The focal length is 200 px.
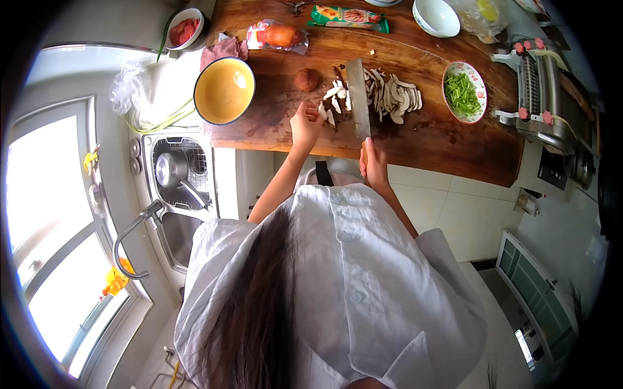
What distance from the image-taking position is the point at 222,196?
65.3cm

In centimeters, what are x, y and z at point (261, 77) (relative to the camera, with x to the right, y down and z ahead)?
(-12.6, -29.7, 45.2)

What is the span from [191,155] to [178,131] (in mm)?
162

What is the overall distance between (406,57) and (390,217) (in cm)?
44.9

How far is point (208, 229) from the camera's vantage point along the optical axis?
279 mm

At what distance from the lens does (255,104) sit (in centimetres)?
48.0

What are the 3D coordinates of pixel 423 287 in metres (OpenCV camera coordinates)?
(0.118, 0.101, 0.164)

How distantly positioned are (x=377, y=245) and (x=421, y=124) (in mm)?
421

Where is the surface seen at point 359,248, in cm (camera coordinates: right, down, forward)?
(5.6, 6.5, 21.4)

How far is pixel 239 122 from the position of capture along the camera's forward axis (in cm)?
49.8

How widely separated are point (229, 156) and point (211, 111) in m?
0.179

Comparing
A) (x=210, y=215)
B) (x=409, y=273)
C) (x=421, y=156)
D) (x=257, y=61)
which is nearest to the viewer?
(x=409, y=273)

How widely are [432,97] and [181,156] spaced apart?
2.928 ft

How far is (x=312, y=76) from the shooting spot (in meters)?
0.427

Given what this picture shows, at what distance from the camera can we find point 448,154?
482 millimetres

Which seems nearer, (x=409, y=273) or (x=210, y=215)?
(x=409, y=273)

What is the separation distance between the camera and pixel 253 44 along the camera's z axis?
40.9cm

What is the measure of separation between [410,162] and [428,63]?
0.986 ft

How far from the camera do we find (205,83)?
1.329 ft

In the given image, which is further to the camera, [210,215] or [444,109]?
[210,215]

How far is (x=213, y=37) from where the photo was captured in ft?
1.320

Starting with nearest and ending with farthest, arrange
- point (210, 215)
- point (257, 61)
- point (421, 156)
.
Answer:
point (257, 61)
point (421, 156)
point (210, 215)
